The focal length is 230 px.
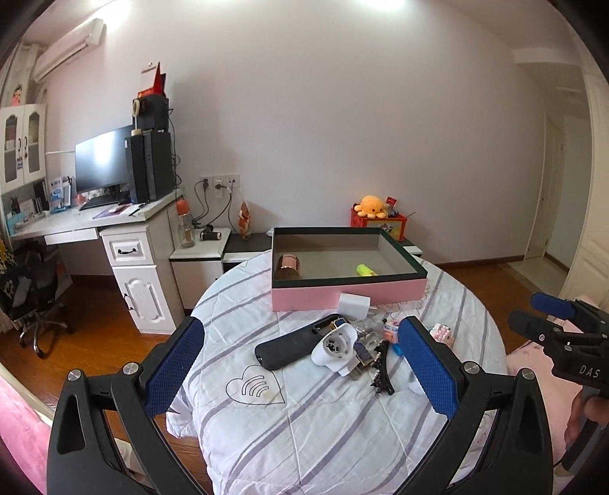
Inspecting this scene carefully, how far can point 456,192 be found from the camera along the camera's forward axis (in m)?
1.57

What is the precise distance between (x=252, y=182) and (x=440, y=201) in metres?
1.42

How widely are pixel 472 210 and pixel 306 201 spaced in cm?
152.6

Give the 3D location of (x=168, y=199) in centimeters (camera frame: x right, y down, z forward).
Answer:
(-69.4, -27.0, 109.3)

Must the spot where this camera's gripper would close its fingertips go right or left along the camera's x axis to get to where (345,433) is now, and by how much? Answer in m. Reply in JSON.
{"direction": "right", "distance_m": 0.049}

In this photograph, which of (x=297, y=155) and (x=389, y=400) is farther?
(x=297, y=155)

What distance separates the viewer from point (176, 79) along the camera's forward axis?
101.6cm

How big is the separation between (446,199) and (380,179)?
65.7cm

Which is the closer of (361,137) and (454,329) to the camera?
(454,329)

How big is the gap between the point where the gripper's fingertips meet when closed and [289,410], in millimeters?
163

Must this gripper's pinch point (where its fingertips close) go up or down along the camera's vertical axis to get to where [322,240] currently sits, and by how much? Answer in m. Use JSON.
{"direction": "up", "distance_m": 0.061}

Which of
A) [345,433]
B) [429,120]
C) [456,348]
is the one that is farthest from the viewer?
[429,120]

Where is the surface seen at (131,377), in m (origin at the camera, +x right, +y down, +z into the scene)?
(-0.058, 0.044, 0.057)

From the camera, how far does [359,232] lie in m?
0.58

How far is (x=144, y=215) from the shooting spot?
84.7cm

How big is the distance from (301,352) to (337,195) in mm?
1315

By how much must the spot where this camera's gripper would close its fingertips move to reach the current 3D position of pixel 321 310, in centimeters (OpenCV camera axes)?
(3.9, 6.4, 24.7)

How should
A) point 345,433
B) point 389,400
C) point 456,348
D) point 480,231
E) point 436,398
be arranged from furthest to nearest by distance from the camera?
point 480,231, point 456,348, point 389,400, point 345,433, point 436,398

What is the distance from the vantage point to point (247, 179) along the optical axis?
4.476ft

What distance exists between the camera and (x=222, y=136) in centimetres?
123.0

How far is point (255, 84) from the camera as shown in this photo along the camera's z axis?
111.9 centimetres

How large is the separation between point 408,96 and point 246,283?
5.311ft

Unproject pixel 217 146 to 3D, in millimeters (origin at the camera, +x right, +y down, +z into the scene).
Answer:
(-487, -626, 1250)

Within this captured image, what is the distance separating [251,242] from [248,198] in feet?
0.94

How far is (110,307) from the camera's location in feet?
4.13

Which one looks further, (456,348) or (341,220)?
(341,220)

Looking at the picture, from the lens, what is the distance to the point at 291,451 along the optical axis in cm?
16.7
